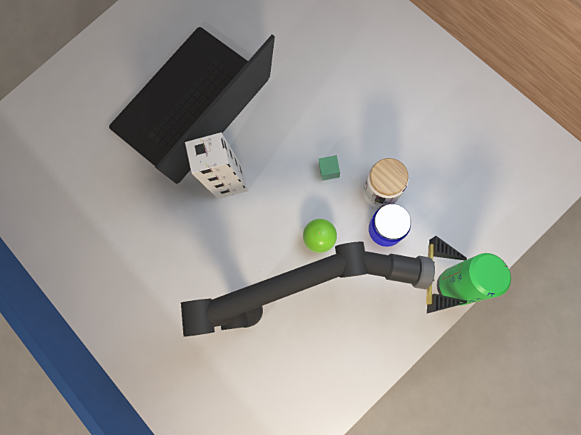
**Would the block seen at (329, 167) be farther from the viewpoint than the box seen at (216, 165)? Answer yes or no.**
Yes.

**distance from camera to the jar seen at (476, 279)? Answer in m.**
0.760

**Given the point at (431, 309) and the point at (165, 139), return the one closer to the camera.**
point at (431, 309)

